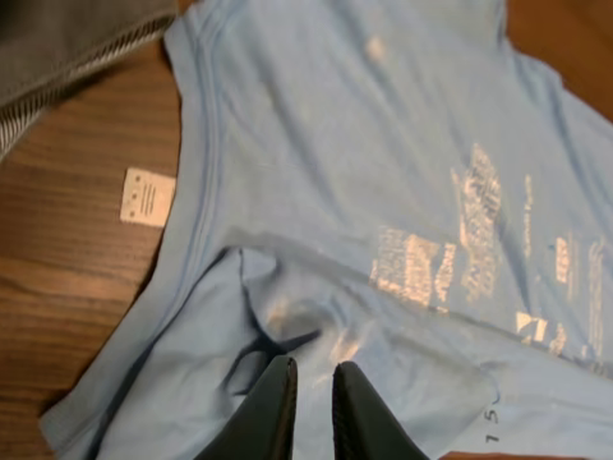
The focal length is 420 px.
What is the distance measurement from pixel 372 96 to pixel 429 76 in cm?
6.4

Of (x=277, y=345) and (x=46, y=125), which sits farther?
(x=277, y=345)

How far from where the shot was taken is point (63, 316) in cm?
18.6

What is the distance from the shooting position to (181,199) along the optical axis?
21.7cm

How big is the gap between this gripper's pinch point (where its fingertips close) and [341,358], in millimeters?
166

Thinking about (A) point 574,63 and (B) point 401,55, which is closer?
(B) point 401,55

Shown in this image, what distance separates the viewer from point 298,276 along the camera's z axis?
0.805 ft

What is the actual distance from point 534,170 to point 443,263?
15.2 centimetres

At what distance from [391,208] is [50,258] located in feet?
0.662

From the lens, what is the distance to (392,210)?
28.8 cm

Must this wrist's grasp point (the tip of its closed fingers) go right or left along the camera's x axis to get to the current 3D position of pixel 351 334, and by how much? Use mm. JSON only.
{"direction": "right", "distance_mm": 27}

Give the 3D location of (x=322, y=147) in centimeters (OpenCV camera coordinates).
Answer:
(1.0, -5.2, 26.3)

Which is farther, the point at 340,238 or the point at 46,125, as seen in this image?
the point at 340,238

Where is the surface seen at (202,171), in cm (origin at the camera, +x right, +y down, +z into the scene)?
(-5.5, -3.1, 22.3)

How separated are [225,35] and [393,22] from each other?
13.7cm

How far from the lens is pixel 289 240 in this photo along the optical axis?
0.245m

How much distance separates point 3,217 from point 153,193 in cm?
6.3

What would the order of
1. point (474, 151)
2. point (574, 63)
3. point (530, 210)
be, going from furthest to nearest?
1. point (574, 63)
2. point (530, 210)
3. point (474, 151)

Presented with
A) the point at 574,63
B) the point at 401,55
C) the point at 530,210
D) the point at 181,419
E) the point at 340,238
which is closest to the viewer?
the point at 181,419

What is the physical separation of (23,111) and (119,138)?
40 mm

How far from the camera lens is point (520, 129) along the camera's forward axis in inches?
14.67

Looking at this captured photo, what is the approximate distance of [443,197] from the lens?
1.030 ft

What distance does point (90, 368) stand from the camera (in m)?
0.189

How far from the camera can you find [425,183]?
0.306 meters

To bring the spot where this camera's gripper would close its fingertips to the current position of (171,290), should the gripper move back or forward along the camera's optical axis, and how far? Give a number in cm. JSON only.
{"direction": "forward", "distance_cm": 11.4}

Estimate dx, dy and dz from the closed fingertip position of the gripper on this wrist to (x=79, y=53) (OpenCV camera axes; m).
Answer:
(-0.080, -0.095, 0.050)

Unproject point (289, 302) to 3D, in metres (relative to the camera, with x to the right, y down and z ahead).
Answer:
(-0.010, 0.042, 0.241)
